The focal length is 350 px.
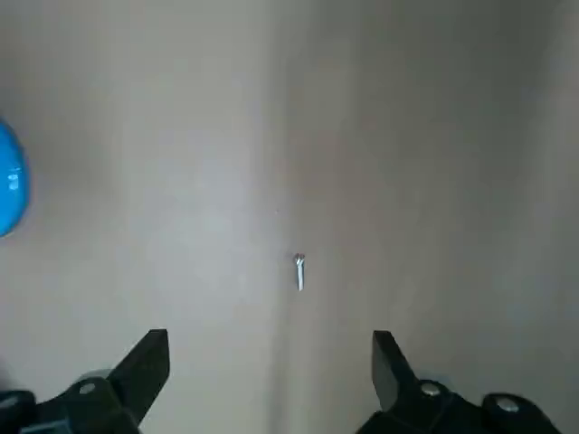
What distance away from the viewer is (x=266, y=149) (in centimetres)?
30.1

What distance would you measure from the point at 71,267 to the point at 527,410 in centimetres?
37.1

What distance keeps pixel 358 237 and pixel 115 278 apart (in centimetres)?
23.7

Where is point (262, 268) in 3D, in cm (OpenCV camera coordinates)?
(-2.7, 4.4, 33.2)

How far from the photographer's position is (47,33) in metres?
0.282

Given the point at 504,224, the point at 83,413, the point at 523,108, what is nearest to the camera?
the point at 83,413

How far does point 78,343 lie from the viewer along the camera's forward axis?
1.189ft

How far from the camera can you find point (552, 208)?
1.004ft

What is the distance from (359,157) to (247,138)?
97mm

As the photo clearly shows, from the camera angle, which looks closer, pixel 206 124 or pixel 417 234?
pixel 206 124

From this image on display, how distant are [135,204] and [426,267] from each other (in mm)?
274

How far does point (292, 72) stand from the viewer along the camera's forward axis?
28.3cm

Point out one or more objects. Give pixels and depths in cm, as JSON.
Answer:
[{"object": "long screw", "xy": [299, 272], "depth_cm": 33.0}]

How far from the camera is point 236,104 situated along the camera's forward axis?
0.292m

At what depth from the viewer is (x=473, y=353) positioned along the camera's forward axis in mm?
349

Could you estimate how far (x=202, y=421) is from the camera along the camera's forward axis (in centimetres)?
38.5

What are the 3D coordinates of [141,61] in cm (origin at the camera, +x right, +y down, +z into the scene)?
(-12.2, -13.2, 28.5)
